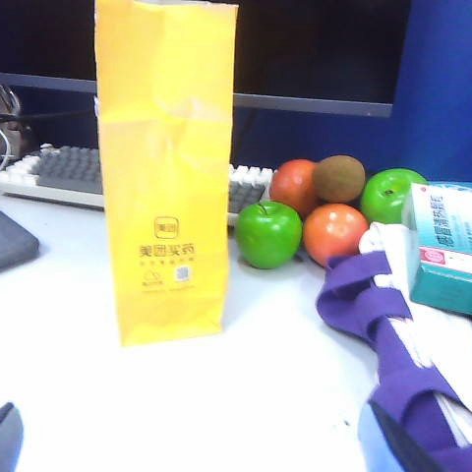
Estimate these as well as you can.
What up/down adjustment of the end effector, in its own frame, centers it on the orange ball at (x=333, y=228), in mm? 176 mm down
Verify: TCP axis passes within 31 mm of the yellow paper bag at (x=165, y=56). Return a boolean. false
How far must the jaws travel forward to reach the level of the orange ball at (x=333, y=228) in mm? roughly 373 mm
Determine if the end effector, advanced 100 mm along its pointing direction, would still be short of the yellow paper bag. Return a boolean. true
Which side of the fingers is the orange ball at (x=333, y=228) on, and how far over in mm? 114 mm right
